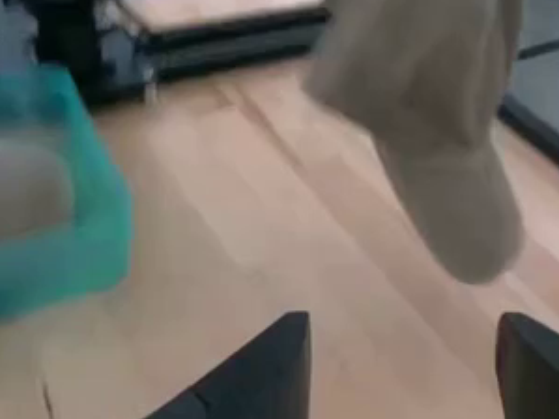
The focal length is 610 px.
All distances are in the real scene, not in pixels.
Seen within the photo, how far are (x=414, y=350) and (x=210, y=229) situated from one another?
18.2 centimetres

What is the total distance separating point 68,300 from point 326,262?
7.17 inches

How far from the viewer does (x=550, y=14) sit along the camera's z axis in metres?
3.05

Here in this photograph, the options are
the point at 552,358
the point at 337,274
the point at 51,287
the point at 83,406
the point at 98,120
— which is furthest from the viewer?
the point at 98,120

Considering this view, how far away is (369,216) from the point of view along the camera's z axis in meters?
0.50

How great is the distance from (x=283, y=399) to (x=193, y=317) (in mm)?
349

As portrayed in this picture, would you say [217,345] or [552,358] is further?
[217,345]

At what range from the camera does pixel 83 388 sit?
1.229 feet

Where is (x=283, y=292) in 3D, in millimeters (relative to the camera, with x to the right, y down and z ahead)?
(4, 60, 438)

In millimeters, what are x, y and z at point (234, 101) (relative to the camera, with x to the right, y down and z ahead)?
(-42, -105, 609)

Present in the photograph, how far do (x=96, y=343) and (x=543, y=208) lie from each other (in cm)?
38.7

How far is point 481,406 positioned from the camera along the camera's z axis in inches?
14.80

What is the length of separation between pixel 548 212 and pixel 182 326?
335 millimetres

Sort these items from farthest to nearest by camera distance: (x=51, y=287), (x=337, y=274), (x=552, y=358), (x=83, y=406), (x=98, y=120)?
(x=98, y=120), (x=337, y=274), (x=51, y=287), (x=83, y=406), (x=552, y=358)

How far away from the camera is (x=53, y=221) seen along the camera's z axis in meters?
0.44

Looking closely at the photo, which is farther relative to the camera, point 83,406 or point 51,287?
point 51,287

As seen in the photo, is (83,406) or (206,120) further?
(206,120)

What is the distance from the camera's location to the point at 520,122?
605mm

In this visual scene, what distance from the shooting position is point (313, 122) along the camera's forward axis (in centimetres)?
59.6

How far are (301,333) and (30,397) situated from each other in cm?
32.5

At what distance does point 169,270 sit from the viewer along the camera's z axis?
447mm

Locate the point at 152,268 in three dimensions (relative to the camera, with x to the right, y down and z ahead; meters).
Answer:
(-0.090, 0.043, 0.447)

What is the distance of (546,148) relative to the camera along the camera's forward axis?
0.58 m
